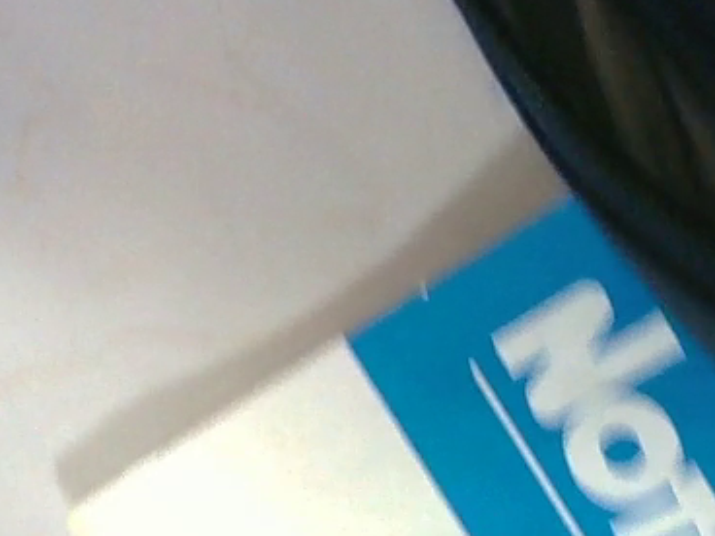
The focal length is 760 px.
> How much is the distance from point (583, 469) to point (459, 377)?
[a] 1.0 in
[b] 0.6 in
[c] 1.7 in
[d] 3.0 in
[a] 1.0 in
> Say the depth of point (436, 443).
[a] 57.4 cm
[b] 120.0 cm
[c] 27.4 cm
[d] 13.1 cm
[d] 13.1 cm
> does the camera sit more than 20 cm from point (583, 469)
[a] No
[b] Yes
[a] No
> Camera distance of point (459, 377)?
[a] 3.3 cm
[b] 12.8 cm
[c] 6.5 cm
[b] 12.8 cm
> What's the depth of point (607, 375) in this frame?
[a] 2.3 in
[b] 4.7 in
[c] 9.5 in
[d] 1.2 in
[b] 4.7 in
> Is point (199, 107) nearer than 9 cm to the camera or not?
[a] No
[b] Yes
[a] No
